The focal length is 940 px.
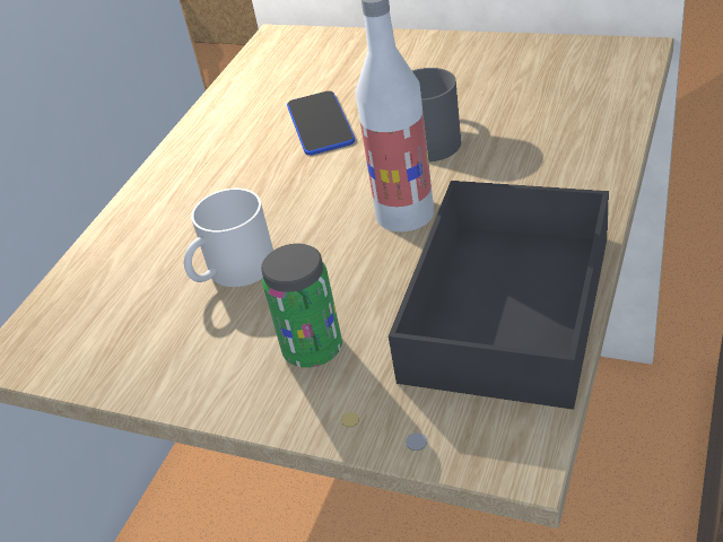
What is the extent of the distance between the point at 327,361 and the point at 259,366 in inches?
3.12

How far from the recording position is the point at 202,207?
115.8cm

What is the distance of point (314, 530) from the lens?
1742 millimetres

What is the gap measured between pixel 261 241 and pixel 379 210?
0.519 ft

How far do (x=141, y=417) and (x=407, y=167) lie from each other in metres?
0.424

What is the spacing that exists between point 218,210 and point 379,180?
206 millimetres

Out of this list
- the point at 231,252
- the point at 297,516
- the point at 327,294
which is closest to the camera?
the point at 327,294

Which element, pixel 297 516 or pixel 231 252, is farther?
pixel 297 516

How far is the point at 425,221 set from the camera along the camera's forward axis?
119.6 cm

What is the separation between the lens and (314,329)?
994 mm

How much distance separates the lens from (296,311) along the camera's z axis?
973mm

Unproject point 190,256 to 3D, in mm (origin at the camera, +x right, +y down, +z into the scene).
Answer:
(-203, -17, 1109)

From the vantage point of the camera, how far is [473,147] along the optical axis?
1313 mm

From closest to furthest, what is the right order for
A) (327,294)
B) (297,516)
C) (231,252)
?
(327,294) → (231,252) → (297,516)

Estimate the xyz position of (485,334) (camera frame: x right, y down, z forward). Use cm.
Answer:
(13.6, 7.0, 103.3)

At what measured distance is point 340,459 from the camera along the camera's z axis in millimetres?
936

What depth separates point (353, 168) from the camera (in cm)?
131.5

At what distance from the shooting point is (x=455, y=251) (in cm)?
114.6

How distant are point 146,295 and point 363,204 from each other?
30.7cm

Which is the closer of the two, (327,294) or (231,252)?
(327,294)

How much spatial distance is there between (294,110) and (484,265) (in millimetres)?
475

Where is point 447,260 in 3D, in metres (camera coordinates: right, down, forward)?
(0.104, -0.013, 1.136)
